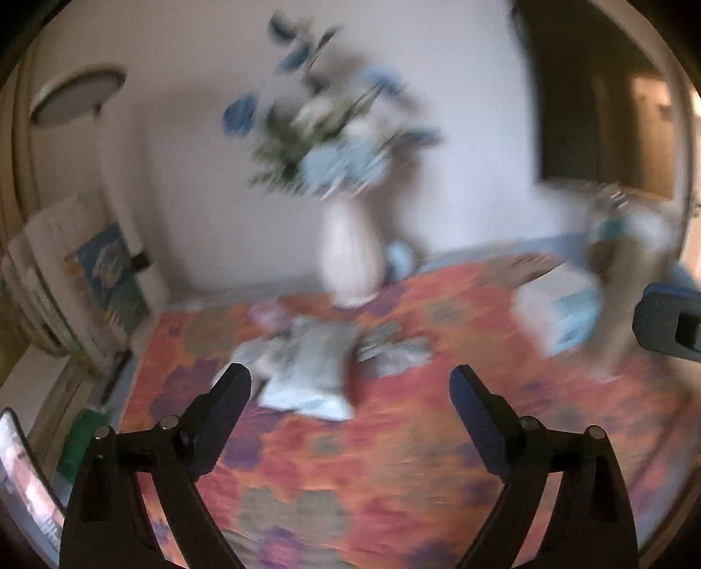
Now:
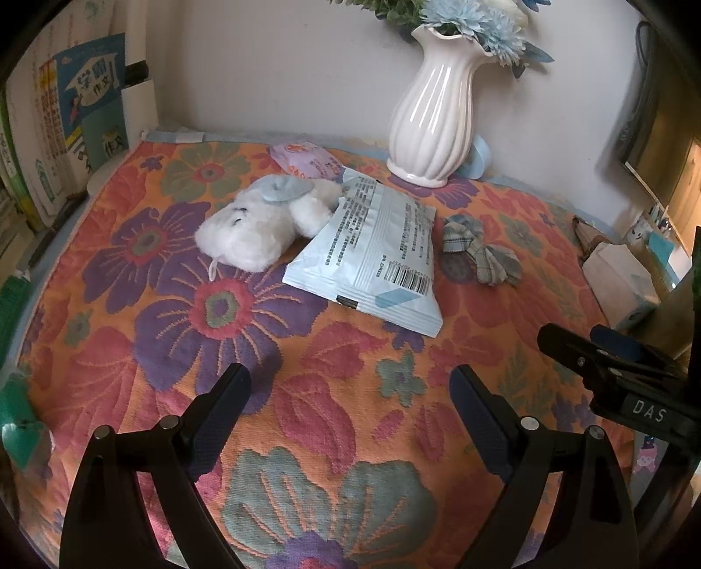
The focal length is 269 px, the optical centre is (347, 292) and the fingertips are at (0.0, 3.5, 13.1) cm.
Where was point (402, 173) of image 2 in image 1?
[343, 301]
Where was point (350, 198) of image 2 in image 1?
[290, 347]
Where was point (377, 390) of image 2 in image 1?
[314, 453]
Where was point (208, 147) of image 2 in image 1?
[208, 314]
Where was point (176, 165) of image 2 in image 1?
[190, 330]
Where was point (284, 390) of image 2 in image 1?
[262, 458]
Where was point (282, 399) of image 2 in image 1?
[262, 462]
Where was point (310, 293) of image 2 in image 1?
[273, 409]
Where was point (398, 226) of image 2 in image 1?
[316, 360]
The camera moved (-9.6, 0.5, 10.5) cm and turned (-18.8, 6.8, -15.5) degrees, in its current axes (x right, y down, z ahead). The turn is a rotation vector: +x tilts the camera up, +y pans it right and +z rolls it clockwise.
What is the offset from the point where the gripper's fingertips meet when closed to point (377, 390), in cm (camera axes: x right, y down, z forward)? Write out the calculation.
In image 1: (314, 453)
Lens distortion: too large to triangulate
Depth ≈ 12.3 cm
Right of the camera ≈ 1.4 cm
Down from the camera ≈ 4.7 cm
From the fingertips = (right, down, depth) - fingertips = (1.4, 4.7, 12.3) - (0.0, 3.5, 13.1) = (1.4, 1.2, -0.8) cm
Would closing now pinch that exact spot? yes
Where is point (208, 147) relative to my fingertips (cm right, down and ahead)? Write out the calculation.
In image 1: (208, 314)
Lens distortion: too large to triangulate
Depth ≈ 23.5 cm
Right of the camera ≈ -15.2 cm
Down from the camera ≈ -15.9 cm
From the fingertips = (right, down, depth) - fingertips = (-15.2, -15.9, 23.5) - (0.0, 3.5, 13.1) = (-15.2, -19.4, 10.4) cm
Would closing now pinch that exact spot? no
